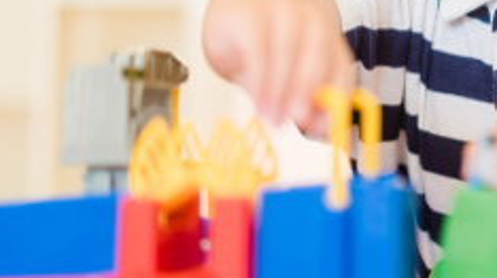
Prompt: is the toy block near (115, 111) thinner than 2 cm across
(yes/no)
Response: no

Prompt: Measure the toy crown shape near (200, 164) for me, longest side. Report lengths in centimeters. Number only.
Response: 6.4

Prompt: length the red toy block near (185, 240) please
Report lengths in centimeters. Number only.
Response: 5.6

